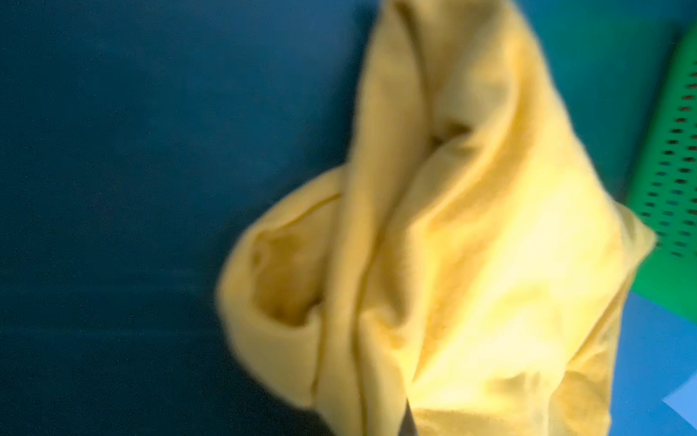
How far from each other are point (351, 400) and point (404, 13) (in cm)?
9.0

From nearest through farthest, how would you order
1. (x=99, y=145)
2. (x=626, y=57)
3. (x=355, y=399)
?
(x=99, y=145) → (x=355, y=399) → (x=626, y=57)

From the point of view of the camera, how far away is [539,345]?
0.118m

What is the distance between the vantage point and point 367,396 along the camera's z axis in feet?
0.253

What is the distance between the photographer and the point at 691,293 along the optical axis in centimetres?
19.1

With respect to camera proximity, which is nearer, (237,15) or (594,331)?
(237,15)

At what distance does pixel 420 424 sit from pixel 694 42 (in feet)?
0.942

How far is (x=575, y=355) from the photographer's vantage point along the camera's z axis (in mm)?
164

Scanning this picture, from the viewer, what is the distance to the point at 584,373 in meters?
0.170

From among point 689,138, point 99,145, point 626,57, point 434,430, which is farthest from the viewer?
point 689,138

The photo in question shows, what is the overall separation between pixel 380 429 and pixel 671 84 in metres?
0.288

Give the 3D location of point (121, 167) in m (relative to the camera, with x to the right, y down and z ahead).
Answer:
(-0.040, -0.009, 0.058)

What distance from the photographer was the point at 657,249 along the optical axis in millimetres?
204

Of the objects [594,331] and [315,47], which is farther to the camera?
[594,331]

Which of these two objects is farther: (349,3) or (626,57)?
(626,57)

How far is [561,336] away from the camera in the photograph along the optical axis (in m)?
0.128

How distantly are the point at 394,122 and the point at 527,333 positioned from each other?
93mm

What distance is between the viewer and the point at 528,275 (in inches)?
4.14

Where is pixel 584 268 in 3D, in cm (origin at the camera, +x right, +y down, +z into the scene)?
(10.3, 2.1, 12.6)

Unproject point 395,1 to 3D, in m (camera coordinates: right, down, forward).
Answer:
(0.011, -0.047, 0.069)

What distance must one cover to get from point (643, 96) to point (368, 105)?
0.778 ft

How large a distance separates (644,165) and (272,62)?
0.906ft

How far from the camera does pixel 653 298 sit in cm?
21.2
